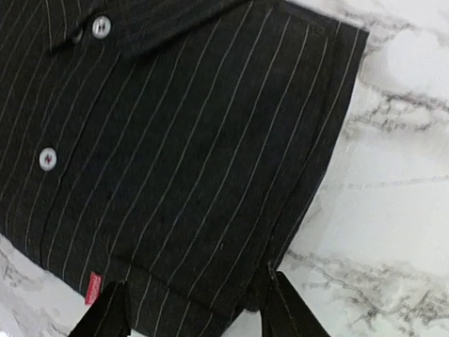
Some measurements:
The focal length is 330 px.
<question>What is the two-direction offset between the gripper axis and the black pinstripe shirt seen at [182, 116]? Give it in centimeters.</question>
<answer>left: 0.1cm and up: 2.4cm</answer>
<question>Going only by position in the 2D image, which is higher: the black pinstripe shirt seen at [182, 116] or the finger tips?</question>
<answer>the black pinstripe shirt seen at [182, 116]</answer>
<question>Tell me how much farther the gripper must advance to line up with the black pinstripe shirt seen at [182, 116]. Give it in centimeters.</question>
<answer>8.8cm</answer>
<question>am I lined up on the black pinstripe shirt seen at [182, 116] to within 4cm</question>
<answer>yes</answer>
